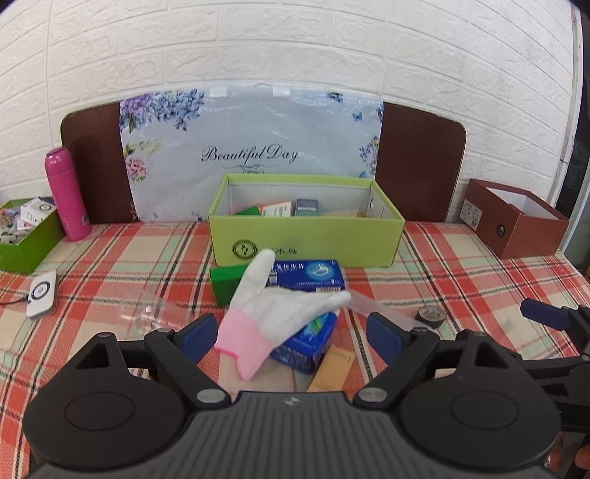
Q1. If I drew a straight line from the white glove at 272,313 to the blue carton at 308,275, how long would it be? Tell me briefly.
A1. About 12.5 centimetres.

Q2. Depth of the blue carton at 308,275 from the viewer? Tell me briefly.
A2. Maybe 37.4 centimetres.

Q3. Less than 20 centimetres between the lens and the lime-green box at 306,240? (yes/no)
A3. No

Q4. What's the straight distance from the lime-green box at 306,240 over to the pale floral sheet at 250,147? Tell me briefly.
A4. It comes to 20.3 centimetres.

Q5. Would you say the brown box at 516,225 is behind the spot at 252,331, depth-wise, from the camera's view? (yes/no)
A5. Yes

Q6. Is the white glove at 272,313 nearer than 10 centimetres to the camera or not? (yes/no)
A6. No

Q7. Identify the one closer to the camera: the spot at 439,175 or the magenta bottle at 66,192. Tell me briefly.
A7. The magenta bottle at 66,192.

